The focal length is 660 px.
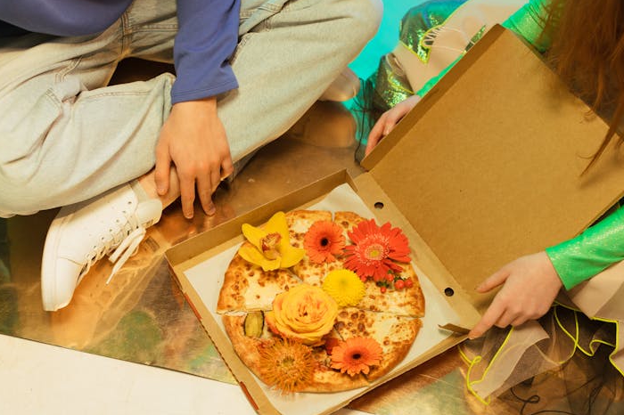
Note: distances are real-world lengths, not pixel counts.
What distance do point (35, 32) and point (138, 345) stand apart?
1.62 ft

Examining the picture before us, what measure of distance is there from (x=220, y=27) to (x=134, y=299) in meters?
0.45

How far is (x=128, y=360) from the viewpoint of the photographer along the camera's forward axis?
99cm

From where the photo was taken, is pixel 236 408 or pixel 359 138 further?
pixel 359 138

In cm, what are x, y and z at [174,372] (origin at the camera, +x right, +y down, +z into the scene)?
(-20, 25, 98)

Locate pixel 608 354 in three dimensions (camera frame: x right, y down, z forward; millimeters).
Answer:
(453, 226, 1011)

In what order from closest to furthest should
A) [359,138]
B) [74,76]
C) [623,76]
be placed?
[623,76], [74,76], [359,138]

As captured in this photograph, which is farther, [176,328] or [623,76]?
[176,328]

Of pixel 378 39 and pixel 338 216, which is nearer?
pixel 338 216

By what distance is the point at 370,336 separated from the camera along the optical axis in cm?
94

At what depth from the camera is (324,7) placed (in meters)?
1.06

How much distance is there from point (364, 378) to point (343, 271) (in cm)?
16

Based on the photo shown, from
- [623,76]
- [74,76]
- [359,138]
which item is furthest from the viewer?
[359,138]

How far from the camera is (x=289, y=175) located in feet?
3.93

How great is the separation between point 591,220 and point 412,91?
0.46m

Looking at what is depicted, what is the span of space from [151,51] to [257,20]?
0.64 feet

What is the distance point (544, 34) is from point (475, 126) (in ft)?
0.54

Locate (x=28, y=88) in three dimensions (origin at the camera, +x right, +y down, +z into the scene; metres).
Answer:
(-0.40, -0.17, 0.94)

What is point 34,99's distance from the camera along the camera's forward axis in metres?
0.94

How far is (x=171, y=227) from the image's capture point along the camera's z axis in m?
1.11

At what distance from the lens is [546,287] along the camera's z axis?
0.88 m

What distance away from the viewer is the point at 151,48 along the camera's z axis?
1.12m

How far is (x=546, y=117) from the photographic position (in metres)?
0.94
